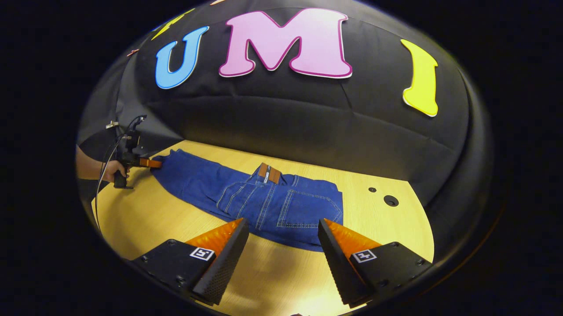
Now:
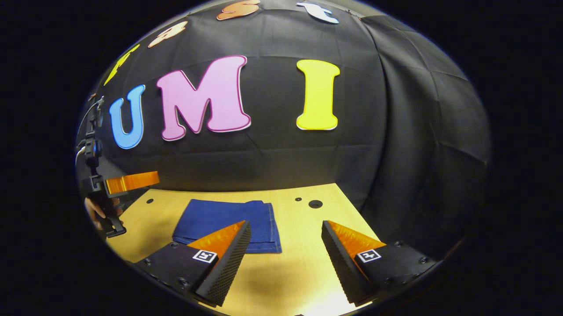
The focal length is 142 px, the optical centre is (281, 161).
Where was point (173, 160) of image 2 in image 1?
[224, 104]
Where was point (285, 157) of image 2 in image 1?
[378, 132]
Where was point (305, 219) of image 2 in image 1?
[380, 216]
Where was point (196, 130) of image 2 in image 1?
[271, 67]
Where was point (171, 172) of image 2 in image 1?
[217, 121]
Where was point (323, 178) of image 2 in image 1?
[401, 172]
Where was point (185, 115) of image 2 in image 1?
[260, 49]
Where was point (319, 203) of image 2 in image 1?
[395, 201]
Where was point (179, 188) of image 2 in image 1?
[221, 143]
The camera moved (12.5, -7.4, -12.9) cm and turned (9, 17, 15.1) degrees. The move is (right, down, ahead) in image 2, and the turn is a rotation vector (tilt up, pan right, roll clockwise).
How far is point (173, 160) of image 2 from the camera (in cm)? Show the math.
Match in image 1: (224, 104)
Lens distortion: too large to triangulate
Estimated depth ≈ 47.0 cm
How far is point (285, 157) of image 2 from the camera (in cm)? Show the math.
Match in image 1: (378, 132)
Lens distortion: too large to triangulate
Estimated depth ≈ 54.2 cm
